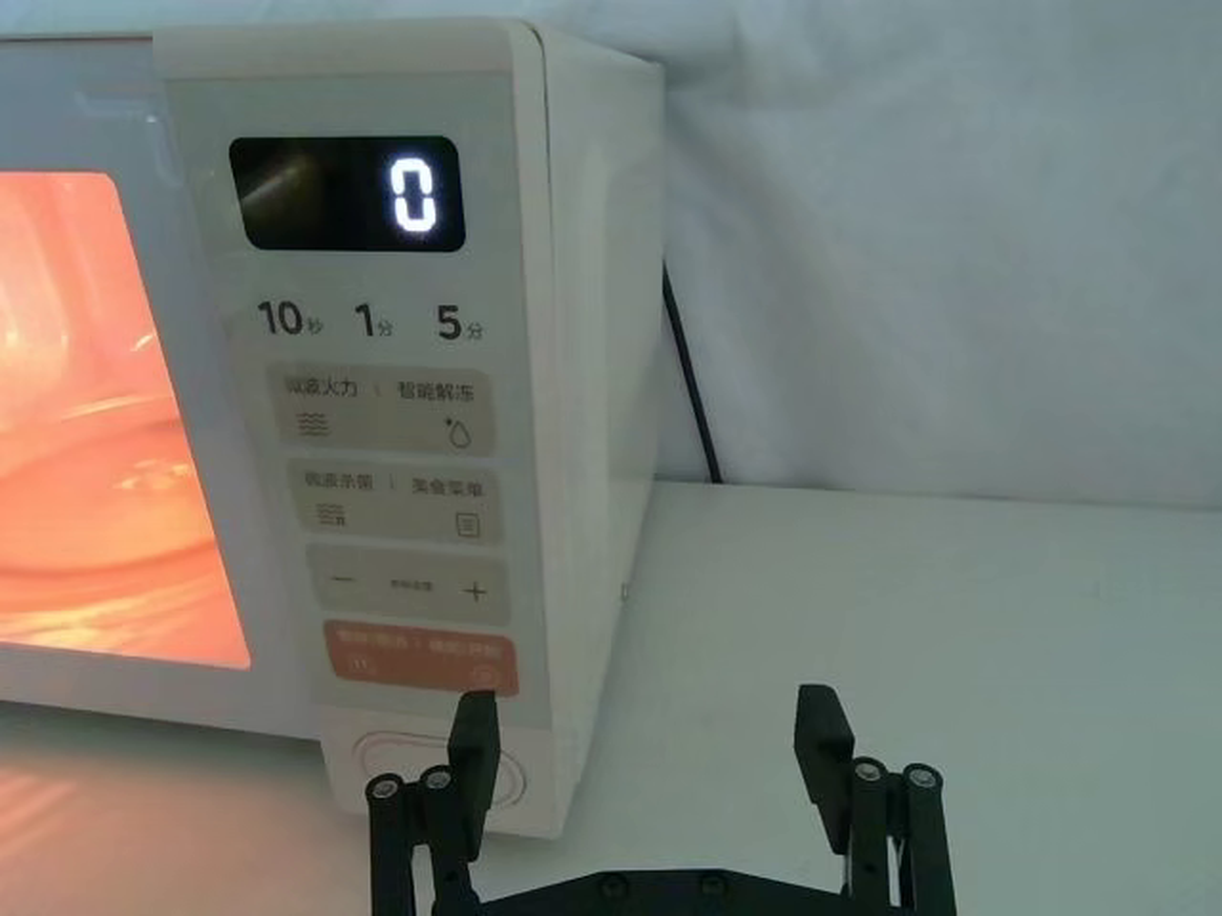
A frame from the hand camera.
Please tell me how long the orange-red key is. [centimetres]
About 5.7 centimeters
Which object lies further away from the lens, the display or the orange-red key?
The orange-red key
Now find how far the orange-red key at (x=417, y=661) is from the display at (x=411, y=197). [centimetres]
About 12.8 centimeters
